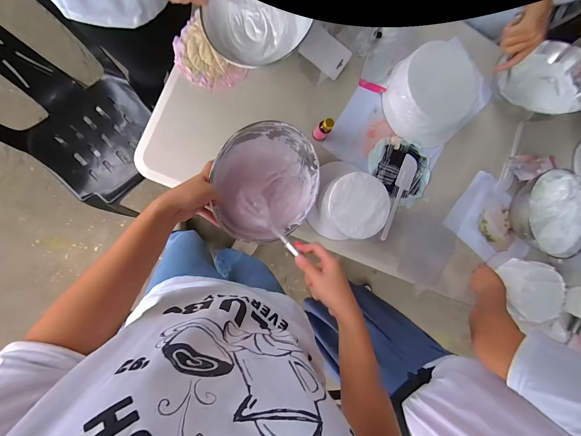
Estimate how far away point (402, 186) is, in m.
0.67
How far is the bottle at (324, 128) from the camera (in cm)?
58.3
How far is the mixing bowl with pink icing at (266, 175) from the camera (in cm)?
52.0
